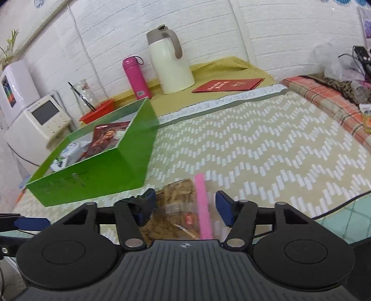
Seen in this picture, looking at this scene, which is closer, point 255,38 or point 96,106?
point 255,38

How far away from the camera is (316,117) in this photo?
20.7cm

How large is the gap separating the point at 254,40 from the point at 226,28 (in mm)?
127

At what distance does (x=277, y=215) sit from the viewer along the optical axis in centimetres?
7.3

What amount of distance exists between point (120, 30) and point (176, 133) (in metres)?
0.595

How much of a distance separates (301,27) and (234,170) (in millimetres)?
787

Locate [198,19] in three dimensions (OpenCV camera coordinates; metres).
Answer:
(0.049, -0.520, 0.538)

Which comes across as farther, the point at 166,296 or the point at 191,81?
the point at 191,81

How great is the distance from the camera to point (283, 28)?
510mm

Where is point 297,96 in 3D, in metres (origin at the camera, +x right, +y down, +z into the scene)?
(0.213, -0.103, 0.272)

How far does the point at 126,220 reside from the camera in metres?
0.073

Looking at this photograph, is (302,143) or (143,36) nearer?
(302,143)

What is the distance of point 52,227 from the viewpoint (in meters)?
0.052

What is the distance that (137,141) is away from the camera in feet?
0.807

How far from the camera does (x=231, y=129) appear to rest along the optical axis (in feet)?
0.862

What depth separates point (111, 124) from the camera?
0.335 m

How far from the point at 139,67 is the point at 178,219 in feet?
2.146
